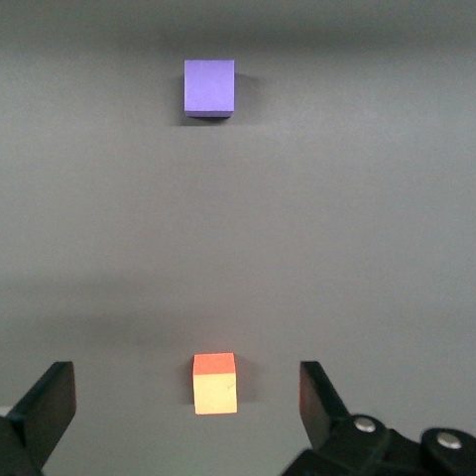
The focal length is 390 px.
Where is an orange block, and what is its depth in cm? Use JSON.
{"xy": [214, 384], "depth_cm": 54.5}
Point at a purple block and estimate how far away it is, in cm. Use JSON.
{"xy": [210, 87], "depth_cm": 47.3}
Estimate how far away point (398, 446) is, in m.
0.102
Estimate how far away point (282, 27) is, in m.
0.511
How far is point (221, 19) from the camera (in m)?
0.510
